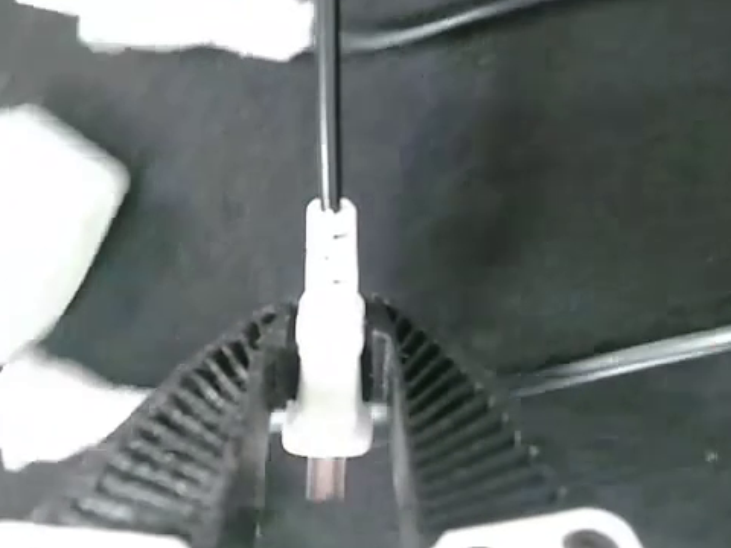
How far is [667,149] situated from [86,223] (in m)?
0.118

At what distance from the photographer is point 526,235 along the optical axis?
137 mm

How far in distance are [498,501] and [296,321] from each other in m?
0.050

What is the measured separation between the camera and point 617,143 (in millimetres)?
128

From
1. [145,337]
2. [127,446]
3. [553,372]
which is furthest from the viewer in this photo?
[145,337]

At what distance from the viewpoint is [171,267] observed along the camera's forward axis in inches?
6.22

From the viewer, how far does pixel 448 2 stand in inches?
5.00

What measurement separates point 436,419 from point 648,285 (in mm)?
59

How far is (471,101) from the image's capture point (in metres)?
0.131

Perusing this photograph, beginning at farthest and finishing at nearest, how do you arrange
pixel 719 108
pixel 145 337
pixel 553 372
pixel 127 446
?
pixel 145 337 → pixel 553 372 → pixel 719 108 → pixel 127 446

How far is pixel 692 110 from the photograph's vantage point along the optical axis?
0.404ft

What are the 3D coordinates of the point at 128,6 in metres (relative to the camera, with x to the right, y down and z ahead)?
(-0.046, -0.052, 0.133)

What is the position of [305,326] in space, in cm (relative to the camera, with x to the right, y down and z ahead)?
(-1.0, 0.9, 12.0)

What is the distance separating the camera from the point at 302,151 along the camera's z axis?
142 mm

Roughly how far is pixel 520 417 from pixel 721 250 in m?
0.060

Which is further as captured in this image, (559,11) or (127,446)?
(559,11)

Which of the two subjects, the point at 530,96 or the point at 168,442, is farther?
the point at 530,96

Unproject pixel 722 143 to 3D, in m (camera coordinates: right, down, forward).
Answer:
(0.064, -0.023, 0.124)

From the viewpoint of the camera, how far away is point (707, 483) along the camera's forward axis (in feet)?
0.473

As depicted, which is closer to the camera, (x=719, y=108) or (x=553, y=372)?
(x=719, y=108)

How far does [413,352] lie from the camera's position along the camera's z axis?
11.8cm

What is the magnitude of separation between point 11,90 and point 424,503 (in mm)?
129

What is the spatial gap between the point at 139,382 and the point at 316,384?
0.068m
